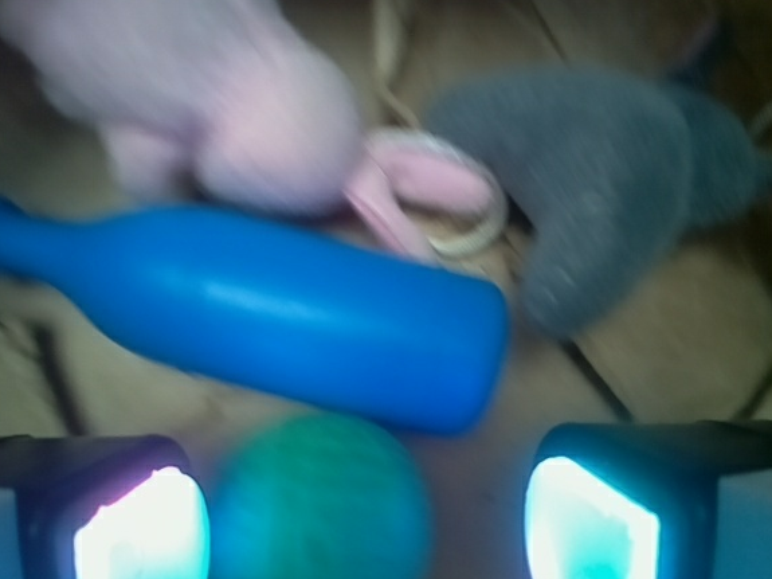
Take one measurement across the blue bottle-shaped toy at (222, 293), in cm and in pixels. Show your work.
True size ≈ 3.1 cm
Edges: (201, 373), (243, 215)
Size in pixels = √((243 − 201)² + (373 − 215)²) = 163 px
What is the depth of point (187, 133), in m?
0.075
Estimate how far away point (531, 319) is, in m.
0.075
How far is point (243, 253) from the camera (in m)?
0.078
